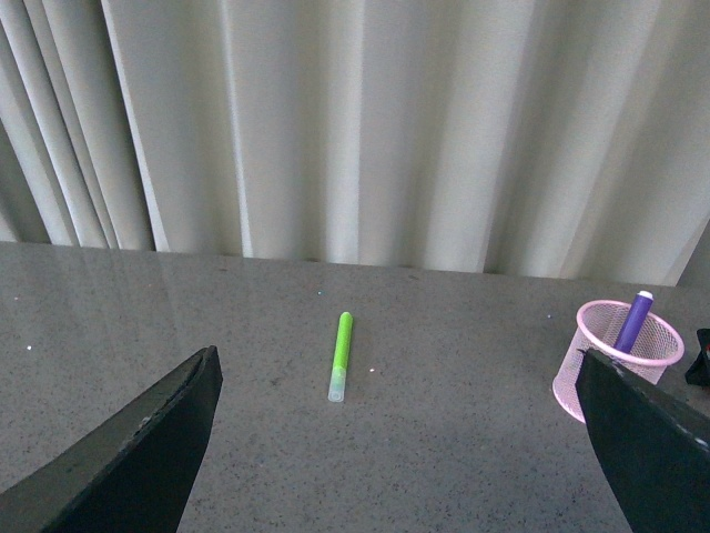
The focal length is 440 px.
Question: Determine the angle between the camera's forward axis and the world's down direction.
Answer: Approx. 60 deg

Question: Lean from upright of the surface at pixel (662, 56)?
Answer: Approx. 6 deg

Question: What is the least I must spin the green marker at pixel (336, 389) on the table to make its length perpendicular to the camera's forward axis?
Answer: Approx. 87 deg

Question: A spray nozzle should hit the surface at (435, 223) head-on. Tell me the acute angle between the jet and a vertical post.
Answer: Approx. 86 deg

